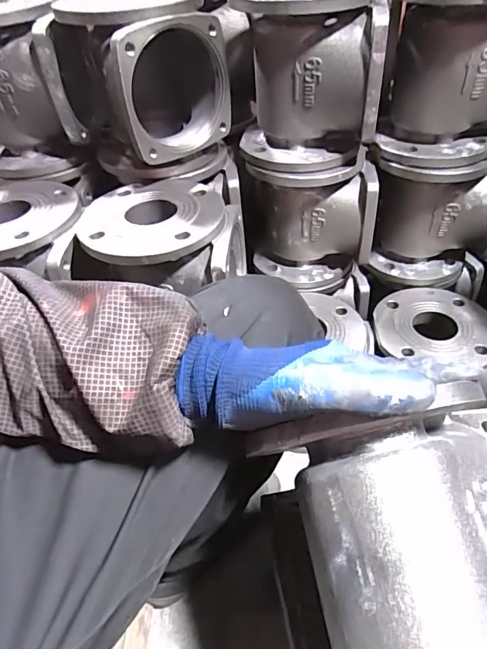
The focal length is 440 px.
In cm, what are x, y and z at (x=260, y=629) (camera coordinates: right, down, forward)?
(2.2, 39.0, 57.3)

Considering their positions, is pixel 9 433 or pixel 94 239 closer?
pixel 9 433

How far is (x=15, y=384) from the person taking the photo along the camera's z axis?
0.28 m

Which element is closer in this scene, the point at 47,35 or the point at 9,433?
the point at 9,433

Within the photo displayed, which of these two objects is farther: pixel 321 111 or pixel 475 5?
pixel 321 111

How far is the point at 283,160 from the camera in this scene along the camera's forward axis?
606 millimetres

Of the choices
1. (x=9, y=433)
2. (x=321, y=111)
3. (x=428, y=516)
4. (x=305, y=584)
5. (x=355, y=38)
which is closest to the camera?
(x=428, y=516)

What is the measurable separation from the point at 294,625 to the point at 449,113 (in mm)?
609

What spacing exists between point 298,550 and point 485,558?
208 millimetres

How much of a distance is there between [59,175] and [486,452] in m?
0.64

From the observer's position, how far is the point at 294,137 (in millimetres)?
603

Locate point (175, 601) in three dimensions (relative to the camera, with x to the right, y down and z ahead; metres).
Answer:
(-0.089, 0.362, 0.591)

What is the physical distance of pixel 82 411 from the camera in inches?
11.41

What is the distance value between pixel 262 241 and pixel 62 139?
0.33m

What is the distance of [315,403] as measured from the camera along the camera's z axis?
0.25 metres

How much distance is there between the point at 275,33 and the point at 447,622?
593 millimetres

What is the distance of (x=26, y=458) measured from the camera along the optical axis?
0.32m

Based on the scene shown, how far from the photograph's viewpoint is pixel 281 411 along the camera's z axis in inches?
10.17

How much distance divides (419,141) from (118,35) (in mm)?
396

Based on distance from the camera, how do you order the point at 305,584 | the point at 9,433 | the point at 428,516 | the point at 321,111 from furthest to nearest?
1. the point at 321,111
2. the point at 305,584
3. the point at 9,433
4. the point at 428,516

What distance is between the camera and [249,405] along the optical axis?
267 mm

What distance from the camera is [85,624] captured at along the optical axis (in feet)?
0.97

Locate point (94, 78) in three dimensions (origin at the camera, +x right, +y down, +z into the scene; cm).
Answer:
(-22.1, -36.5, 66.2)
